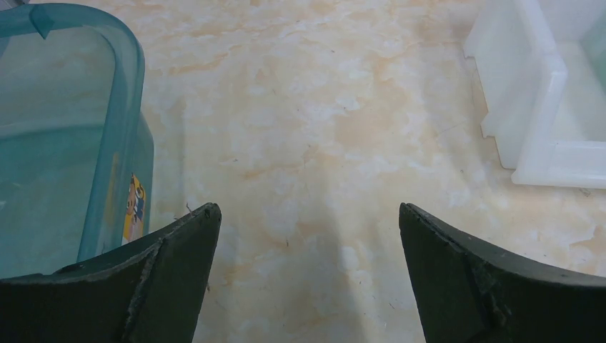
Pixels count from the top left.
**Question:** Distance from the jaw tips to the white bin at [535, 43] along the approach axis? Report lengths in centimeters.
**Answer:** 9.2 cm

**Question:** How far should you strafe to line up with the white bin? Report lengths in centimeters.
**Answer:** 13.4 cm right

